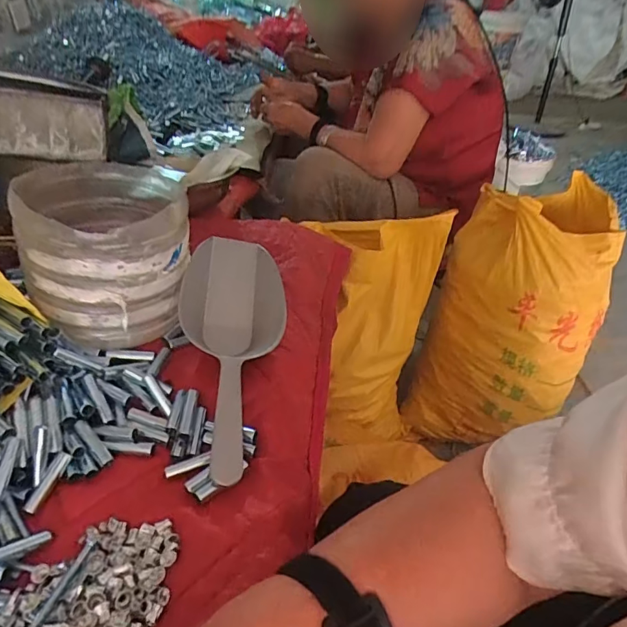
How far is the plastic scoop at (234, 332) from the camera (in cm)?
47.4
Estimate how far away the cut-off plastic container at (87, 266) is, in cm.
49.1
